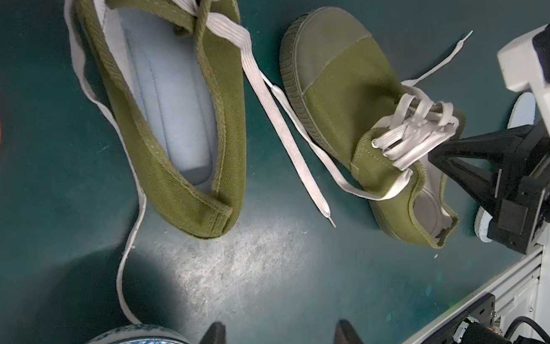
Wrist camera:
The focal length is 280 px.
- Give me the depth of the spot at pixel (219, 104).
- Around 6.9 inches.
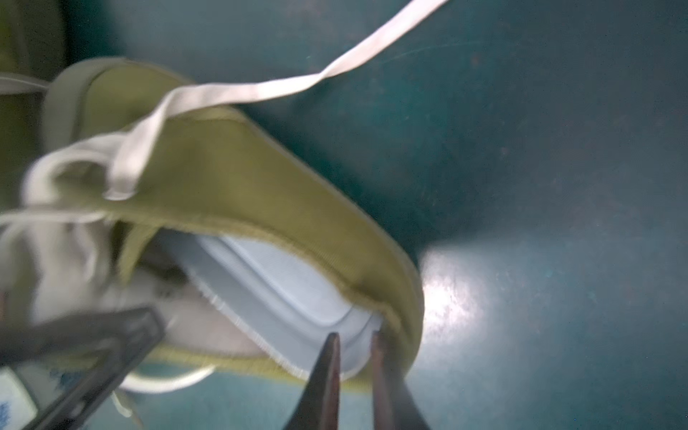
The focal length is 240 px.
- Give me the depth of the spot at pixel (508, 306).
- Around 5.5 inches.
